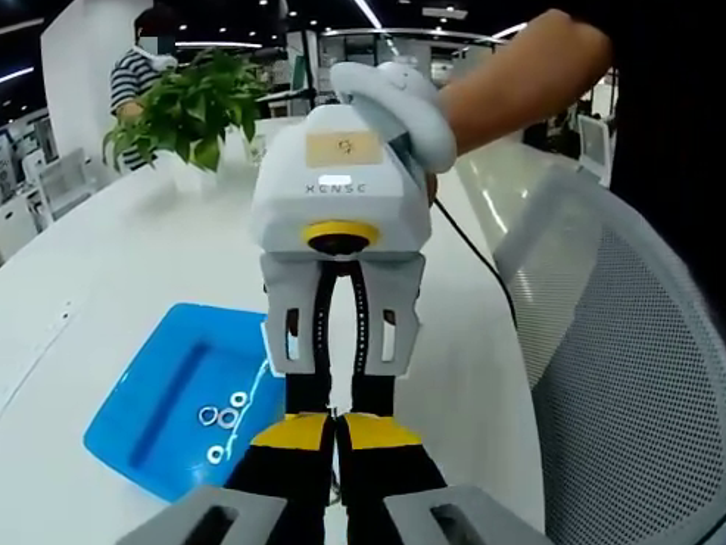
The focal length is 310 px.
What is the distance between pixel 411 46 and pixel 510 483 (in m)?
6.758

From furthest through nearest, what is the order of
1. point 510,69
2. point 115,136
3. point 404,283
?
point 115,136 → point 510,69 → point 404,283

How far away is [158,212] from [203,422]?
0.551m

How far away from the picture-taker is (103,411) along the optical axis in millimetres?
156

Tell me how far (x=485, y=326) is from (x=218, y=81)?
2.214ft

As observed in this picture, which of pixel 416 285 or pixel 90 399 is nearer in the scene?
pixel 416 285

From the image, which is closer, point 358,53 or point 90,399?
point 90,399

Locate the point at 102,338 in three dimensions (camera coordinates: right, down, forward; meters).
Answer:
(-0.318, 0.082, 0.278)

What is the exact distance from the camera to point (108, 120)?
6.099ft

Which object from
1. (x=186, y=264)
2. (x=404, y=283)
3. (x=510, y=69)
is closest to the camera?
(x=404, y=283)

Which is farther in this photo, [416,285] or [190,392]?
[190,392]

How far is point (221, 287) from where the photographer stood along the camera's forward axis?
0.362 m

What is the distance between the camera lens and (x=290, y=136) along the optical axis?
10.3cm

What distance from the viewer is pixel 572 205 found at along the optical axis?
31.3cm

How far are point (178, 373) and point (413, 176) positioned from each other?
0.874 ft

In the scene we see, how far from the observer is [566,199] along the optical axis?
321 millimetres

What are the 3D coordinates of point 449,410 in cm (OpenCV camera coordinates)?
(7.3, 11.2, 23.2)

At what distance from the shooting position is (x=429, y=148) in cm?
10.7

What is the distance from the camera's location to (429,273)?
15.20 inches

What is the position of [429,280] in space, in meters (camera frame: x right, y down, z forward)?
(0.081, 0.010, 0.373)

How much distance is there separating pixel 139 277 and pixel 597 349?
57.8cm

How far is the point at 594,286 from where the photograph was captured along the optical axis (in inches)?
10.39

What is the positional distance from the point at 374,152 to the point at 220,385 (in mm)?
242
